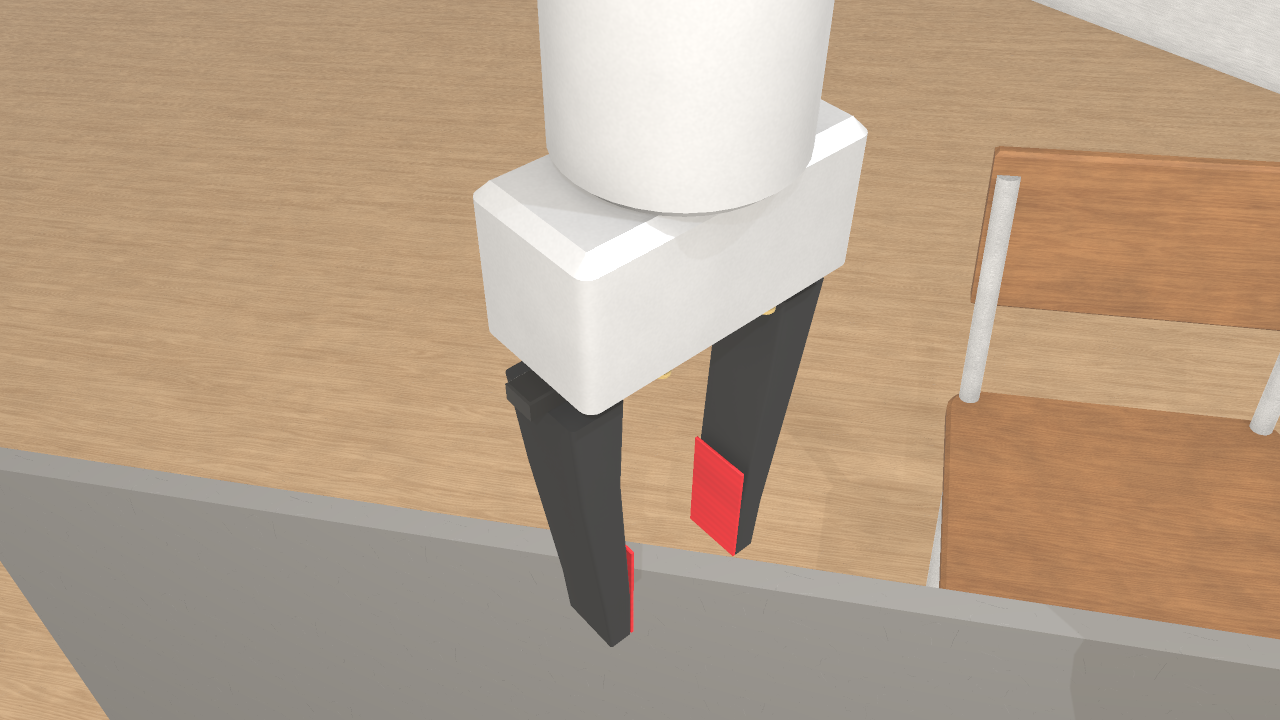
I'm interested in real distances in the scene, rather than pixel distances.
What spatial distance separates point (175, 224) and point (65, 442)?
867mm

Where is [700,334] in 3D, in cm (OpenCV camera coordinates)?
(1.3, -0.6, 23.5)

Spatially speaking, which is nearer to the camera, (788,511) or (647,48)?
(647,48)

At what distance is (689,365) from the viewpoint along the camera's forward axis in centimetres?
232.3

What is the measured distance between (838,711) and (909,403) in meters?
1.566

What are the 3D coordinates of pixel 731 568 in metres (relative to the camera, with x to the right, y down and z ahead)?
(0.055, 0.125, 0.637)

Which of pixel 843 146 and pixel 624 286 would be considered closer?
pixel 624 286

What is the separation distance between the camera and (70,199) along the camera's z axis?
10.072 feet

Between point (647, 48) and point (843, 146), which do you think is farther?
point (843, 146)

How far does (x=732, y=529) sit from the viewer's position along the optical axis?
32.9 cm

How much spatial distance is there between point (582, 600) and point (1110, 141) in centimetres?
303.7

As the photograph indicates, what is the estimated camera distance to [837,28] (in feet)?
12.021

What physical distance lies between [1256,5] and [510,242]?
352.4cm

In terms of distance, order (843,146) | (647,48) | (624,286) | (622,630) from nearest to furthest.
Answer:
1. (647,48)
2. (624,286)
3. (843,146)
4. (622,630)

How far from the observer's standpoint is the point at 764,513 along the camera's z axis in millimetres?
1980

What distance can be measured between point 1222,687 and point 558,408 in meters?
0.511

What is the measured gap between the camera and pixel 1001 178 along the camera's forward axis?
1.283 metres

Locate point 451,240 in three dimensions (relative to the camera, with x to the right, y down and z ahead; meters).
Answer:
(-0.493, -0.313, 2.774)

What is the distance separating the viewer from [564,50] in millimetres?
192

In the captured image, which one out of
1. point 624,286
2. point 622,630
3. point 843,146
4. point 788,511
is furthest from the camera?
point 788,511

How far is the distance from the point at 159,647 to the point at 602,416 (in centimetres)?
76.0

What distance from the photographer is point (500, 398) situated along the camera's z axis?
2.278 m

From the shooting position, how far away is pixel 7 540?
80.6 cm
